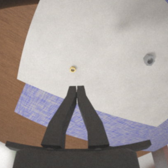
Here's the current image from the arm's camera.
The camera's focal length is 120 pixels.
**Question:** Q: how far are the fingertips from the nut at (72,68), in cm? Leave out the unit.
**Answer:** 13

